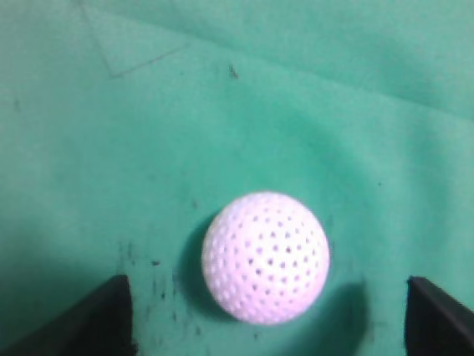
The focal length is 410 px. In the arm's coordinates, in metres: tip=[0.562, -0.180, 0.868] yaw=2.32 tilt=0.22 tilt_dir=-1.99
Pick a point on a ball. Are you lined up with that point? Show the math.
Ball: at (265, 257)
Spot straight below the gripper: (265, 272)
Gap right in the image ≈ 0.000 m
Gap up in the image ≈ 0.006 m
Image right, in the arm's axes = (cos(yaw), sin(yaw)) = (cos(2.32), sin(2.32)) = (-0.681, 0.732)
Image up, in the arm's axes = (-sin(yaw), cos(yaw)) = (-0.732, -0.681)
Move = gap right × image right + gap up × image up = 0.000 × (-0.681, 0.732) + 0.006 × (-0.732, -0.681) = (-0.004, -0.004) m
Target = tip + move = (0.562, -0.180) + (-0.004, -0.004) = (0.558, -0.184) m
Distance to move = √((-0.004)² + (-0.004)²) = 0.006 m
Lined up (within 0.02 m)? 0.006 < 0.02, so yes
